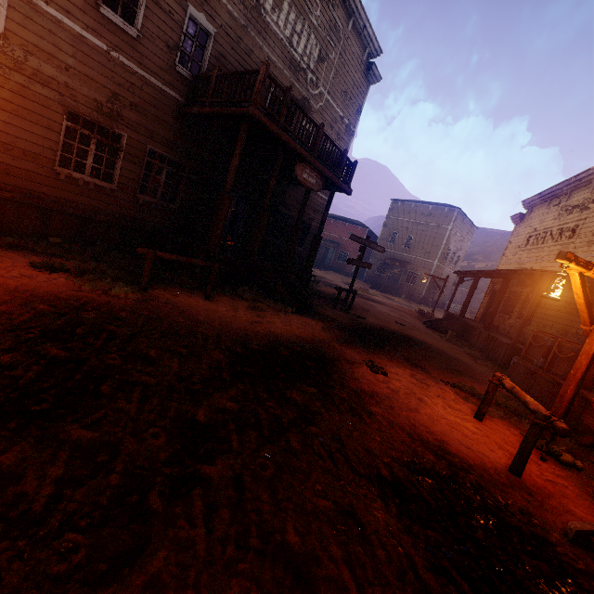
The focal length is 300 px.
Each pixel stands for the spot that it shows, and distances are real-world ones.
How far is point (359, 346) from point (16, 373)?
255 inches

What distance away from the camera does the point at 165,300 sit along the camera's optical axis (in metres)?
6.25

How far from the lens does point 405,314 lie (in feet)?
63.3

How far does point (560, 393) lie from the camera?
205 inches

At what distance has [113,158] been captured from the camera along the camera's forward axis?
27.3ft

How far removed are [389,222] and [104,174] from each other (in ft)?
112

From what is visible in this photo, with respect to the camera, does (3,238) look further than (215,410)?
Yes

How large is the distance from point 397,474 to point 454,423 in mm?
2342

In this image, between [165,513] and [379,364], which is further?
[379,364]

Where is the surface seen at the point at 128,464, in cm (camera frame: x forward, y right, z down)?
(222, -126, 125)

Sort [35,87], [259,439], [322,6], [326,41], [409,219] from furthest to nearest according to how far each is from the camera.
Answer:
[409,219], [326,41], [322,6], [35,87], [259,439]

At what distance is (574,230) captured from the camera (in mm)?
12828

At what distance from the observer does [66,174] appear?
7.47 meters

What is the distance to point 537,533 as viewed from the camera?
293 centimetres

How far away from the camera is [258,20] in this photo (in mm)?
10070

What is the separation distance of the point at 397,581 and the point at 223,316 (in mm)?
5247

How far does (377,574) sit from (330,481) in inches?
30.2

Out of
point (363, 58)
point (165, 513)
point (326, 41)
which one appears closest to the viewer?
point (165, 513)

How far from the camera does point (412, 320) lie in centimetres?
1702

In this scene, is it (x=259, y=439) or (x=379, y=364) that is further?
(x=379, y=364)

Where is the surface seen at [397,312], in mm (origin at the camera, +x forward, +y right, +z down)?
(18922, 6416, 976)

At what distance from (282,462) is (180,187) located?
968cm

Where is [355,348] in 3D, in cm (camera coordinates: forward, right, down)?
(740, 147, 128)
